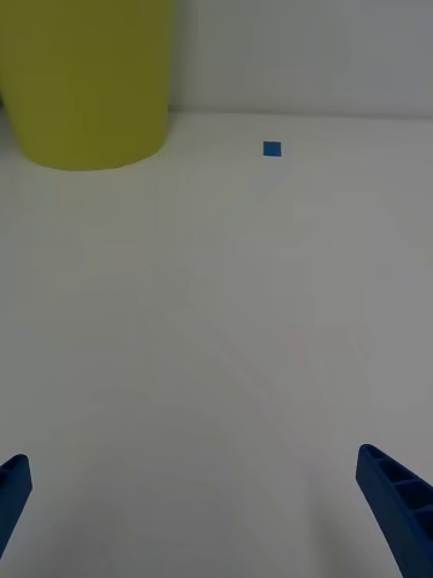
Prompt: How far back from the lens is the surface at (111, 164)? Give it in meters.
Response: The camera is 0.463 m from the surface at (111, 164).

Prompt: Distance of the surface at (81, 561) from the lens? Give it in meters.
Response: Around 0.178 m.

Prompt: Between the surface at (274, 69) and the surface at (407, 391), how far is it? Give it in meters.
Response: Close to 0.436 m.

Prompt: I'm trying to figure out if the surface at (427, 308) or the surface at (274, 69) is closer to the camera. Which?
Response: The surface at (427, 308) is the nearer one.

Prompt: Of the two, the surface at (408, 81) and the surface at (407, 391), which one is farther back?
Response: My answer is the surface at (408, 81).

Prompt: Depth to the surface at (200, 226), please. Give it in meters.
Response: The surface at (200, 226) sits about 0.385 m away.

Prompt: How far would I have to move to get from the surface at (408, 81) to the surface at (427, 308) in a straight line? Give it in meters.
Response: I get 0.371 m.

